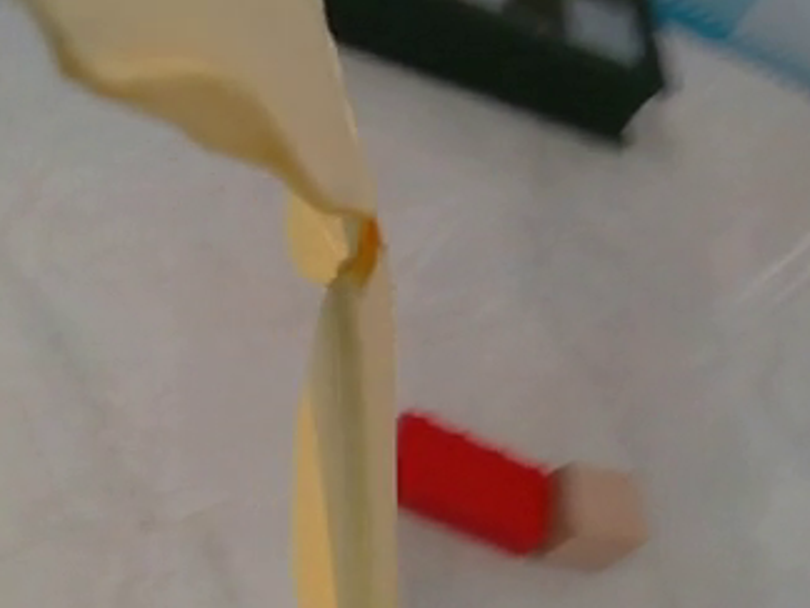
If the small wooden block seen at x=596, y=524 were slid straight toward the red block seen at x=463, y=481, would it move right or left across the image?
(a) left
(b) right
a
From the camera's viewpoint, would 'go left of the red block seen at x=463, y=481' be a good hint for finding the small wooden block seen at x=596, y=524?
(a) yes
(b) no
b
